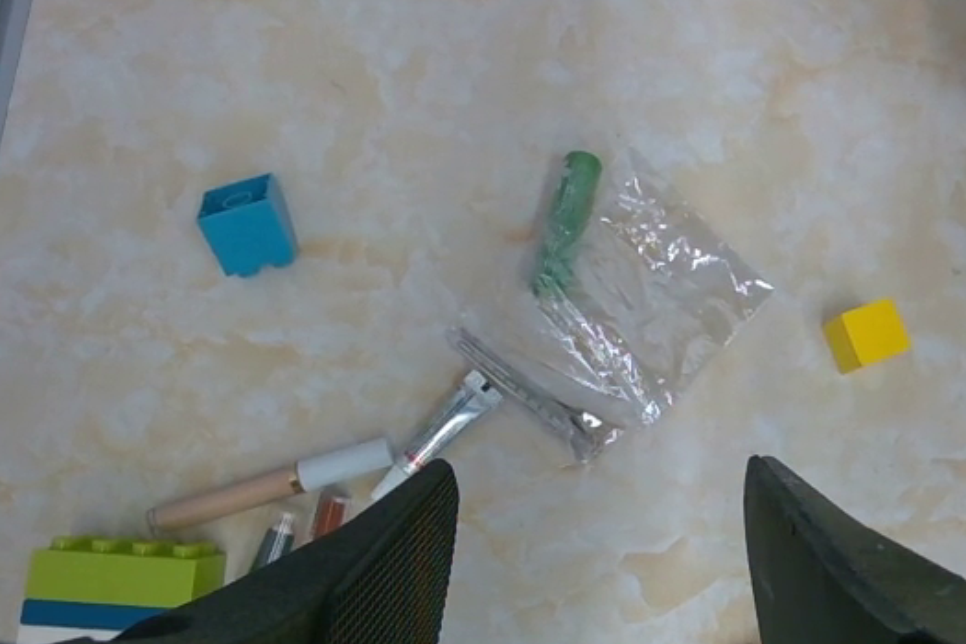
[INFO] the blue block width across: 4 cm
[INFO] the white cap at (345, 462) to the silver tube at (440, 425) dist: 4 cm
[INFO] the white cap depth from viewpoint: 34 cm
[INFO] spatial distance the green brick at (122, 573) to the short green tube at (562, 225): 23 cm
